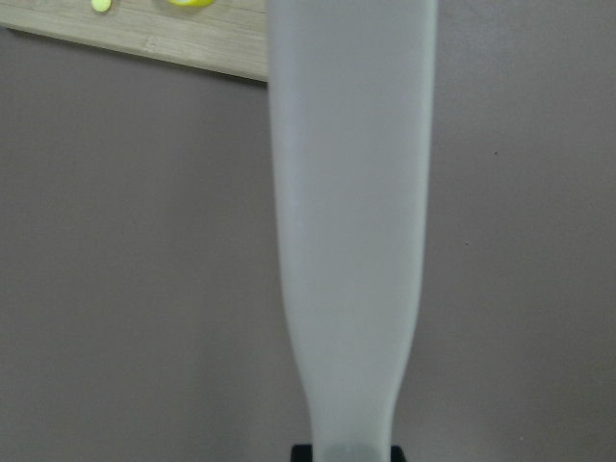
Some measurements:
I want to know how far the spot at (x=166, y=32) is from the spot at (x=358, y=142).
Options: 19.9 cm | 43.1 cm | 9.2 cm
43.1 cm
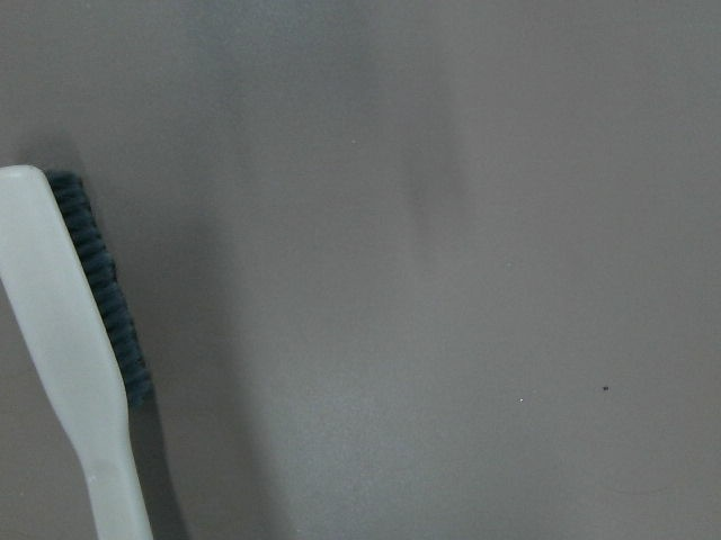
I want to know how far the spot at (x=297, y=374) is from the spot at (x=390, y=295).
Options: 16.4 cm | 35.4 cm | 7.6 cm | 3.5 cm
7.6 cm
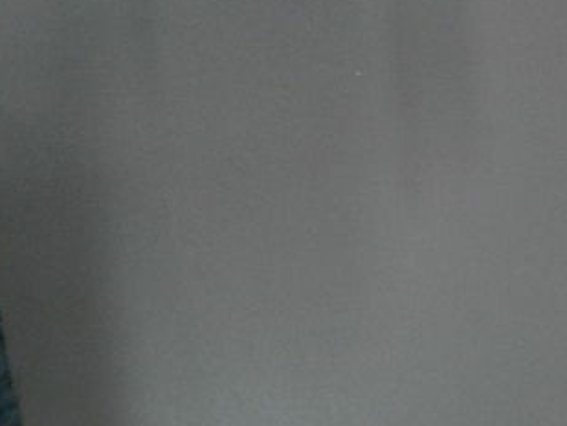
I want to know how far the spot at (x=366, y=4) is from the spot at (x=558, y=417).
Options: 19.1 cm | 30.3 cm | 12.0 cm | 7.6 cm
19.1 cm
